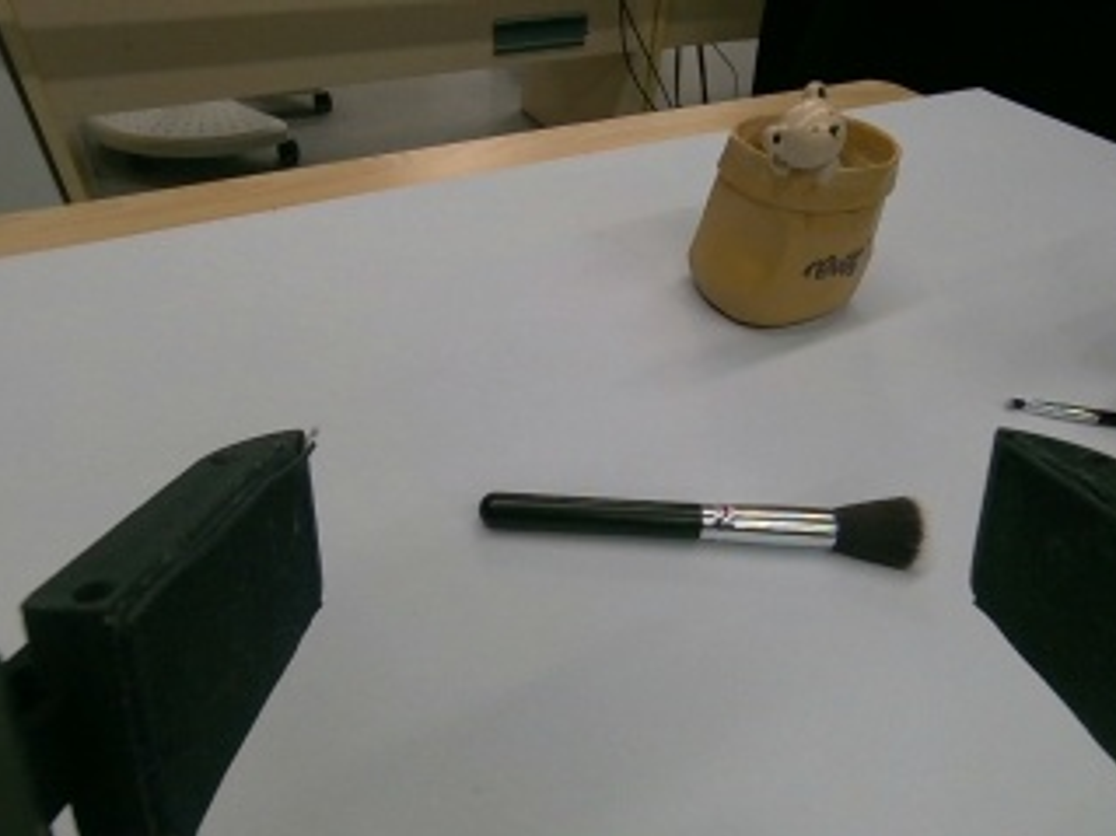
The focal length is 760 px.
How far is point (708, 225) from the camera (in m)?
0.352
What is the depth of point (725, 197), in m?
0.336
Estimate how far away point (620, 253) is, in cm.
40.3
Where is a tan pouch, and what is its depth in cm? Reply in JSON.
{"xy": [795, 218], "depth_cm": 32.0}
